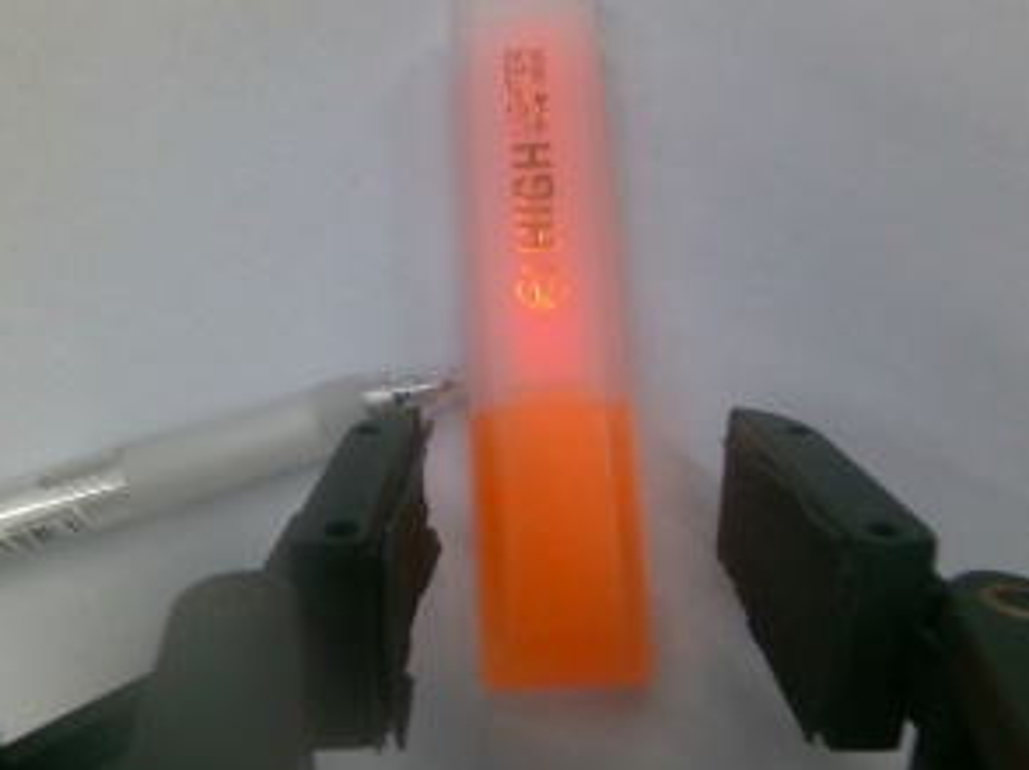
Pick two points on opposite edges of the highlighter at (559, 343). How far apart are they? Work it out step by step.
Physical size ≈ 2.4 cm
Endpoints: (471, 348), (625, 341)
Size in the image = √((625 - 471)² + (348 - 341)²) = 154 px
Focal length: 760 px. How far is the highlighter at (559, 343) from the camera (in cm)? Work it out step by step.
Distance = focal length × physical size / size in the image = 760 × 2.4 / 154 = 11.8 cm
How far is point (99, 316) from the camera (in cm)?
13.5
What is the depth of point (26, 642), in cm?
12.3
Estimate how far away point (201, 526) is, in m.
0.125
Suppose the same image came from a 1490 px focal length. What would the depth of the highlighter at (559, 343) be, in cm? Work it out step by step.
Distance = focal length × physical size / size in the image = 1490 × 2.4 / 154 = 23.2 cm
